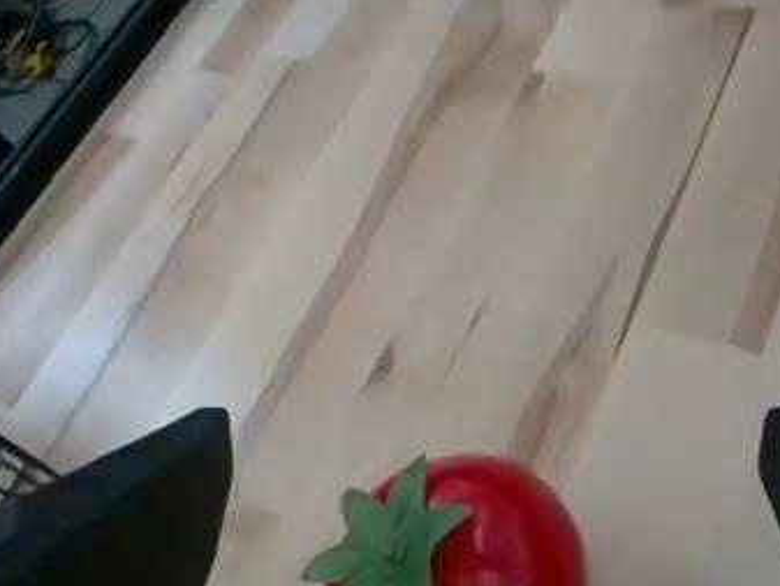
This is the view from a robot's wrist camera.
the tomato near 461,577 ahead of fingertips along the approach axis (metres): 0.044
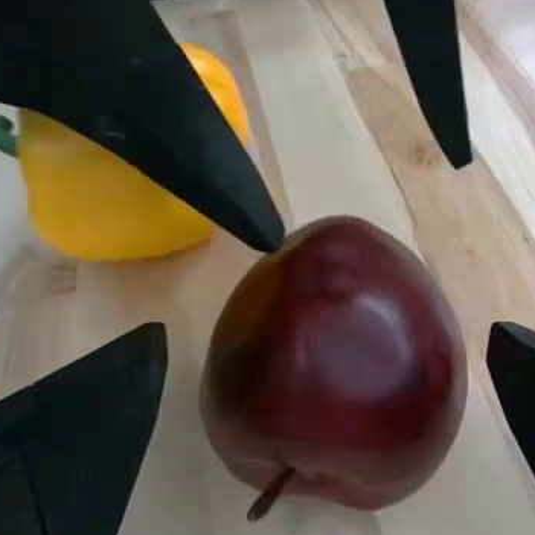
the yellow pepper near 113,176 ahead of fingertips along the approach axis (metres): 0.055
